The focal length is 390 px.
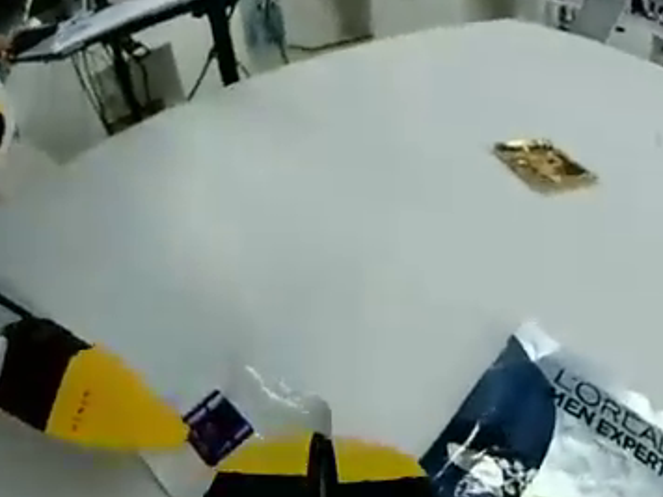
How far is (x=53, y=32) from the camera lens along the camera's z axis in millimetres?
492

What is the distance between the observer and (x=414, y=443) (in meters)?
0.125

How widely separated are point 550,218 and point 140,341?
237 mm

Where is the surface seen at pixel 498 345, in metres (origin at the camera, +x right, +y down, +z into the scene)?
(0.070, 0.040, 0.153)

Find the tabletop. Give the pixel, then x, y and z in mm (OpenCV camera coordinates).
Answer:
[351, 224], at (11, -14, 223)

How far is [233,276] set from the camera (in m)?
0.198

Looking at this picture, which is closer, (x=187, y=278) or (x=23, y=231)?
(x=187, y=278)

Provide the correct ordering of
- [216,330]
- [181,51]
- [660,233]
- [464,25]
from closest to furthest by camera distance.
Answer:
[216,330] < [660,233] < [464,25] < [181,51]

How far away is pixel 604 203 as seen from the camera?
22.0 centimetres

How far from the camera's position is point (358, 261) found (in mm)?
199

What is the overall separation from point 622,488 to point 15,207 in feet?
1.592

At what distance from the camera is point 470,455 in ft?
0.380

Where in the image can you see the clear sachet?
(267,395)

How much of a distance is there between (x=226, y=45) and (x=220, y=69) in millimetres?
50

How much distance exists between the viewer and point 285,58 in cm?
313.7

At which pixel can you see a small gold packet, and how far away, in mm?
[542, 162], 261 mm

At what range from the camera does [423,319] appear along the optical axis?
16.8 cm

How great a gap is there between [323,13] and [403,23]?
1.108 meters

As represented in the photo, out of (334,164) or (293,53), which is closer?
(334,164)

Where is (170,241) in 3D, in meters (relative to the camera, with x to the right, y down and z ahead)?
(-0.098, -0.005, 0.226)
